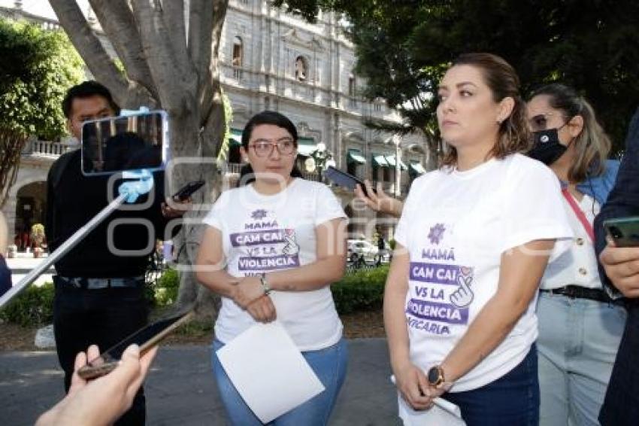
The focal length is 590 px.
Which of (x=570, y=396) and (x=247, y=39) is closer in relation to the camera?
(x=570, y=396)

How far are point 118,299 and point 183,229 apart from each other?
6.22 m

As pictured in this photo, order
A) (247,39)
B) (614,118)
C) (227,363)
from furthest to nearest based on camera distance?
(247,39) → (614,118) → (227,363)

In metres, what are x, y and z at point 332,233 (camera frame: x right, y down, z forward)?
(0.06, 0.09, 2.64)

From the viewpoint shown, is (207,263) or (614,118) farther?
(614,118)

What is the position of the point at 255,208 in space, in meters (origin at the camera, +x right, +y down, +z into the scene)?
(-0.29, -0.02, 2.71)

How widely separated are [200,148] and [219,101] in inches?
34.4

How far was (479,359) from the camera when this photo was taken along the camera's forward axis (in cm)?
183

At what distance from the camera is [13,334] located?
28.0 ft

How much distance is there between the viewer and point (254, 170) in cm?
284

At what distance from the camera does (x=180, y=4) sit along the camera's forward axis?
295 inches

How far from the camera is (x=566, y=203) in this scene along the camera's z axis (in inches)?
103

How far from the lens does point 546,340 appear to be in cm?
250

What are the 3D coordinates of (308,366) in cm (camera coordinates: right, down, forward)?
(-4, 63, 244)

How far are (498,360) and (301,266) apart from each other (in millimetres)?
951

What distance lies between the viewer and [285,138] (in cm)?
276

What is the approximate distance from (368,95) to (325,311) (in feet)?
63.5

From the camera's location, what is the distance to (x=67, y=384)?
10.4ft

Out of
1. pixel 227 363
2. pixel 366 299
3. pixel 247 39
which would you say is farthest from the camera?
pixel 247 39

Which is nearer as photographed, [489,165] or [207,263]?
[489,165]

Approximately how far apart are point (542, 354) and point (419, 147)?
46084mm

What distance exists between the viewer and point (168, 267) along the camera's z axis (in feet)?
42.1

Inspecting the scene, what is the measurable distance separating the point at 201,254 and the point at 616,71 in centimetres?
681
